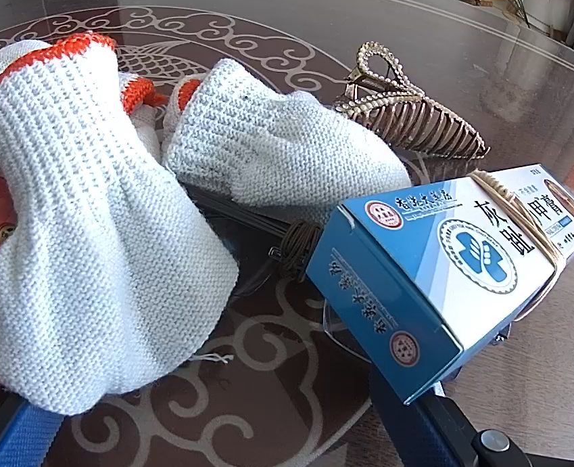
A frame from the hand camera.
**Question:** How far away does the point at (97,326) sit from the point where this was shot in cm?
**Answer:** 8.3 centimeters.

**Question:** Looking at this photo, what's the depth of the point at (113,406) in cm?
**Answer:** 10.7 centimeters.

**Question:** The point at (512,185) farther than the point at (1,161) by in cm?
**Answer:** 4.0 centimeters.

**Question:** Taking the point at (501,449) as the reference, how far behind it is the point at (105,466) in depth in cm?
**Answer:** 2.4 centimeters.

